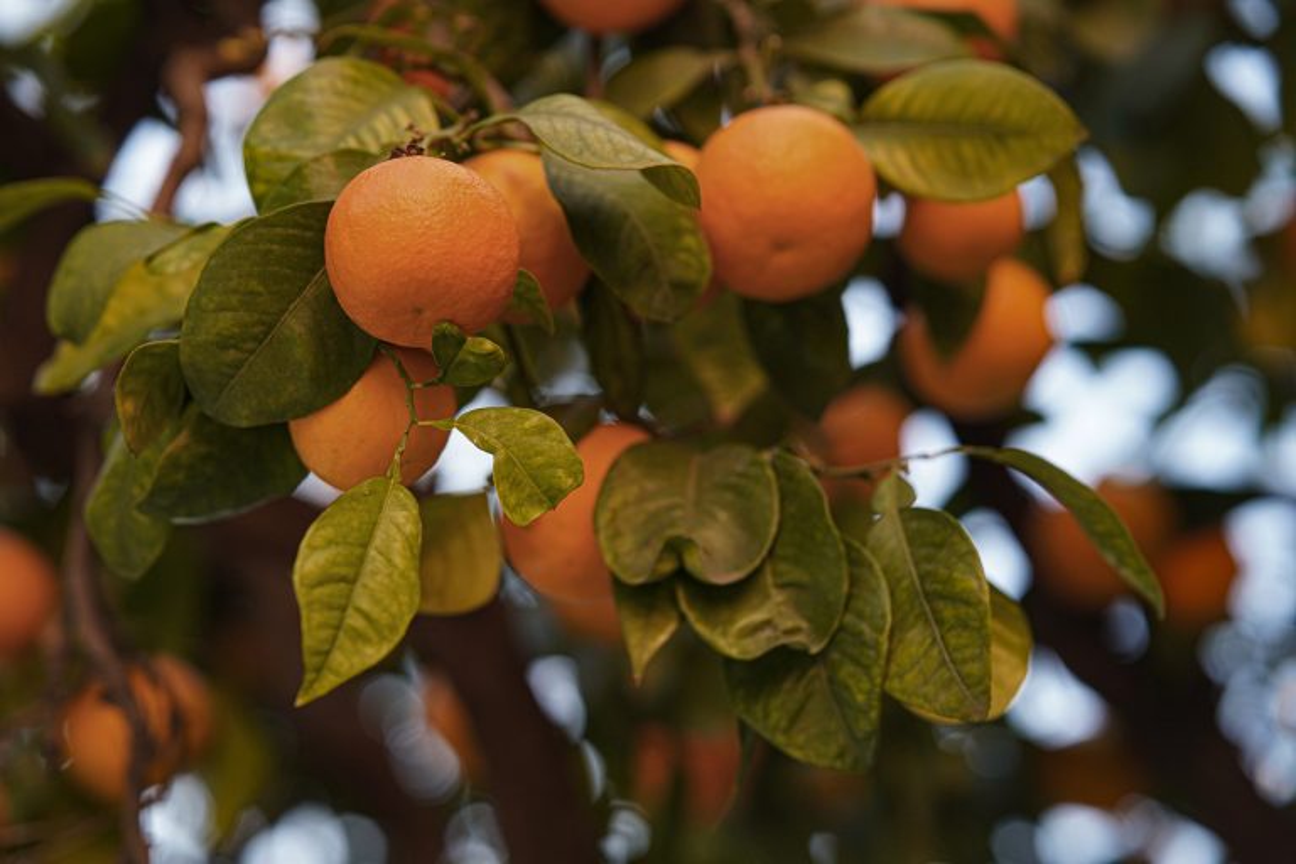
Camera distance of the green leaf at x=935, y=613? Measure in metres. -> 0.785
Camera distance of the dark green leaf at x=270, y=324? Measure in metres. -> 0.745
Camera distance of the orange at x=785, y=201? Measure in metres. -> 0.844
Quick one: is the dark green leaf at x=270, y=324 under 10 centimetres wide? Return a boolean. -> True
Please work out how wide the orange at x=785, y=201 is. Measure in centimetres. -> 7.5
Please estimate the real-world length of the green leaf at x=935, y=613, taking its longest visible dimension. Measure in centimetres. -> 8.6
